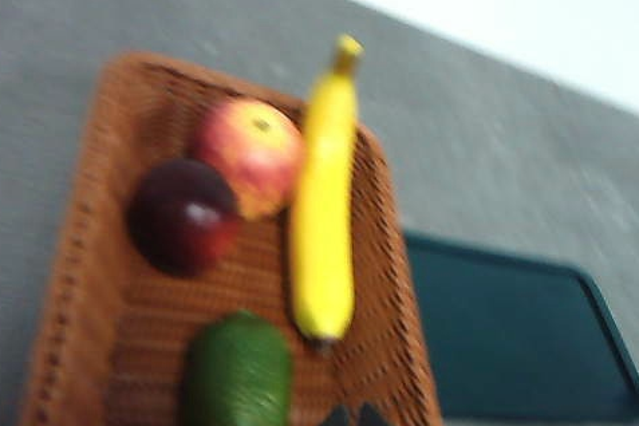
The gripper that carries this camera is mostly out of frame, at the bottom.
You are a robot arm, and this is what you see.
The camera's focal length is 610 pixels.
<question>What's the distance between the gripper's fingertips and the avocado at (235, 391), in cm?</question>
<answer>roughly 17.4 centimeters</answer>
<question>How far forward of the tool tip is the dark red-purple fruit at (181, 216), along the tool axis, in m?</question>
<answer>roughly 0.214 meters</answer>
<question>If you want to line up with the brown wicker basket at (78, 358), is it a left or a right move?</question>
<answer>left</answer>
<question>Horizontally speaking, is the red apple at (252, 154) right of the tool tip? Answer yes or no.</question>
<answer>no</answer>
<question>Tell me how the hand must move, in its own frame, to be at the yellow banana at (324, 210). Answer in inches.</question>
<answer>0.8 inches to the left / 1.1 inches down / 11.1 inches forward</answer>
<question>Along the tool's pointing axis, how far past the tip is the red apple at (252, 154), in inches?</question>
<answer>roughly 10.4 inches</answer>
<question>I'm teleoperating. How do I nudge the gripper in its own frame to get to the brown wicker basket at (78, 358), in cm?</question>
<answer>12.3 centimeters to the left / 5.7 centimeters down / 13.5 centimeters forward</answer>
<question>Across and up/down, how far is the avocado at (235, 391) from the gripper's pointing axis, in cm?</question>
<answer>5.7 centimeters to the left / 8.0 centimeters down</answer>
